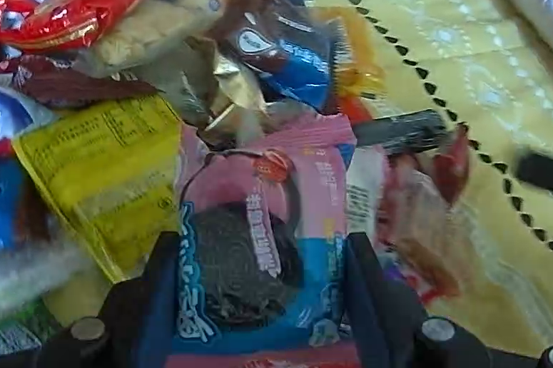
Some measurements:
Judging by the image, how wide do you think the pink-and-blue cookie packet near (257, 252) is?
about 4.3 centimeters
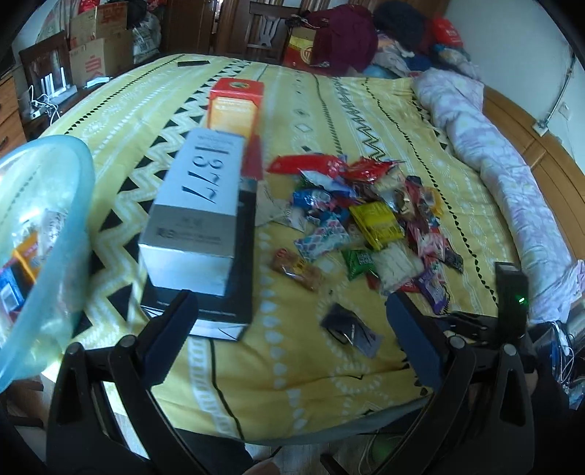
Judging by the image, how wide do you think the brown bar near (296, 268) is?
about 3.0 centimeters
